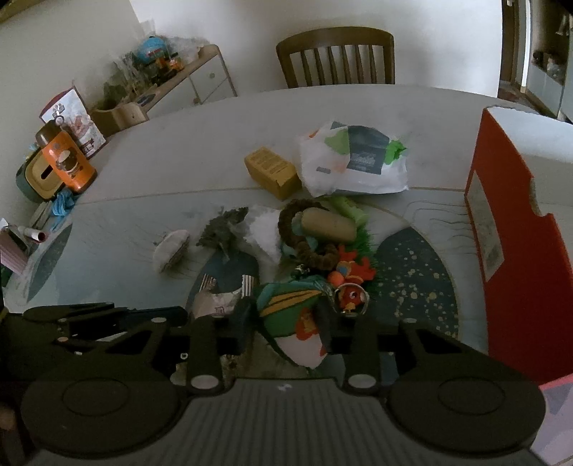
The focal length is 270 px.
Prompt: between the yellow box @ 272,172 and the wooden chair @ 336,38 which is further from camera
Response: wooden chair

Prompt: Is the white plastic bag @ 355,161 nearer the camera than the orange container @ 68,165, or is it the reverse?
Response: white plastic bag

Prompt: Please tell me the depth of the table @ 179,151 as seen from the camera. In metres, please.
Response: 0.463

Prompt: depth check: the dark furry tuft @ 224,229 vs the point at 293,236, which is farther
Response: dark furry tuft @ 224,229

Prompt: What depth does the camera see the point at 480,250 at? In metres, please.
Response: 0.195

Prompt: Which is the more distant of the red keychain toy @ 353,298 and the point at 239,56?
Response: point at 239,56

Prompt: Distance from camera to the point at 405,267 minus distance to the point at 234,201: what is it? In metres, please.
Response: -0.110

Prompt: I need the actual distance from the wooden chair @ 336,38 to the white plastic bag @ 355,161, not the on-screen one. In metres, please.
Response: 0.922

